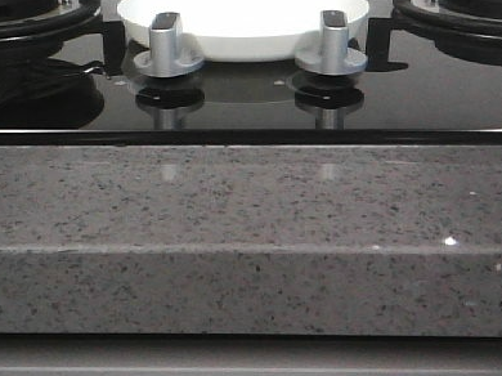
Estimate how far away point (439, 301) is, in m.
0.240
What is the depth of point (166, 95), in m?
0.360
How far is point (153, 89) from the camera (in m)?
0.362
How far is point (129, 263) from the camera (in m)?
0.235
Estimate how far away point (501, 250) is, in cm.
23.1
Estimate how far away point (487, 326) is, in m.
0.243
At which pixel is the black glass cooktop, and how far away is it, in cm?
(213, 58), 39.7 cm
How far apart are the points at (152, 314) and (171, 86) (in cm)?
15.3
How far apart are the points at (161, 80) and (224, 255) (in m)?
0.155
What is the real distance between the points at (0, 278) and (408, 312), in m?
0.155
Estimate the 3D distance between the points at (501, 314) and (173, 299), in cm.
12.5
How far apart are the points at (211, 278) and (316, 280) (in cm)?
3.9
